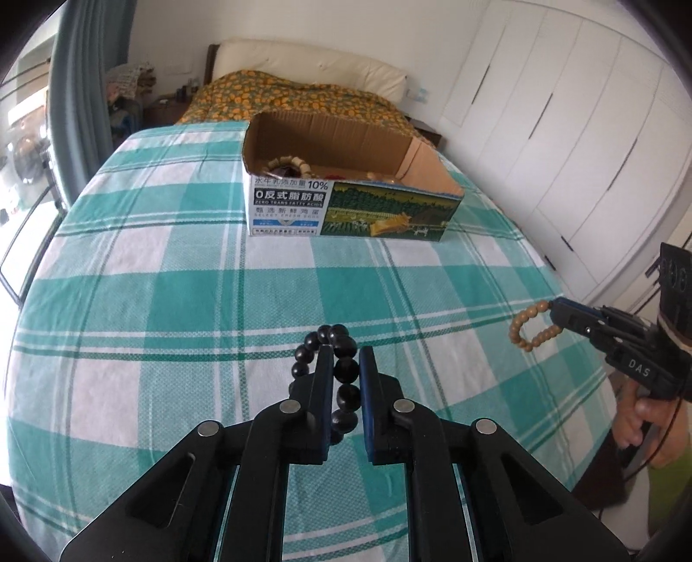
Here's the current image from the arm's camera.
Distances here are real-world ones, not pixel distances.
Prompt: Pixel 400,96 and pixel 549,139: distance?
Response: 137.7 cm

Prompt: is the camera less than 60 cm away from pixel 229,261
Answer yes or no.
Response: yes

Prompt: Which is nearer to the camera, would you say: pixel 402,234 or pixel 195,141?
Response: pixel 402,234

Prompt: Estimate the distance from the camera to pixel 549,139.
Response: 134.3 cm

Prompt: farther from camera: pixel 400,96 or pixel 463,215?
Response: pixel 400,96

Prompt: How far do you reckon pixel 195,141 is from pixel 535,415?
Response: 72.5 cm

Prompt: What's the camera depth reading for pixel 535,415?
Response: 23.0 cm

